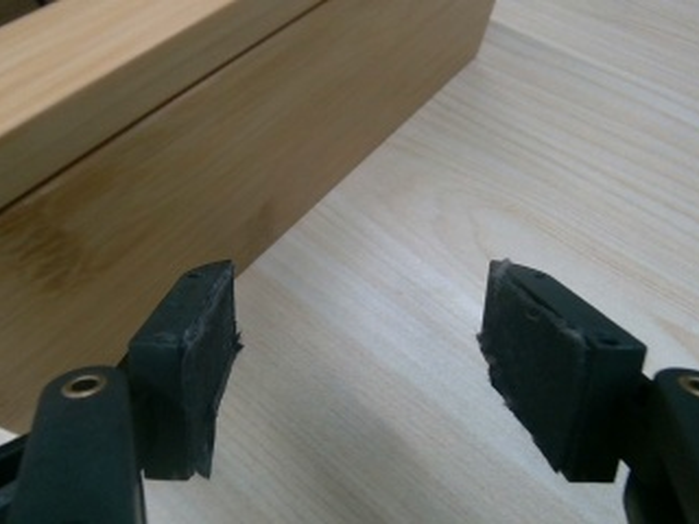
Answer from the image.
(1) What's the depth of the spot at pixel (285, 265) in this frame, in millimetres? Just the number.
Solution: 159
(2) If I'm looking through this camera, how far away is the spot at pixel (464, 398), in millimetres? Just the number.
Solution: 141
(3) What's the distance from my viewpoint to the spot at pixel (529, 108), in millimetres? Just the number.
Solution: 211
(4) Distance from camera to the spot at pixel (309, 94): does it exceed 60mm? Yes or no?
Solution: Yes.
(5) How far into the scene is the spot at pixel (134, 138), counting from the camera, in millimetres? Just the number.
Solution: 87
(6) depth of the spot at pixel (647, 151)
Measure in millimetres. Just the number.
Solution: 202
